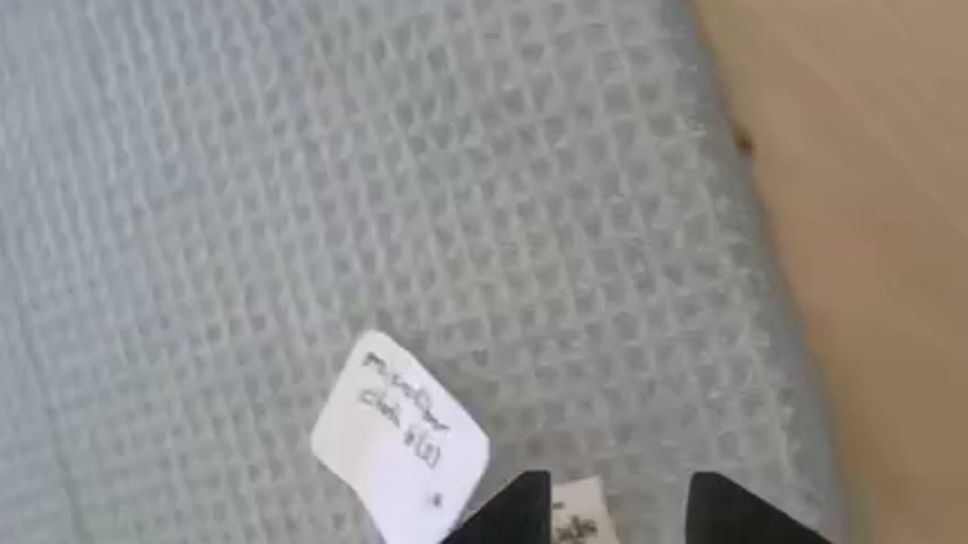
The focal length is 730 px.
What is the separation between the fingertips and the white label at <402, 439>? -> 7 centimetres
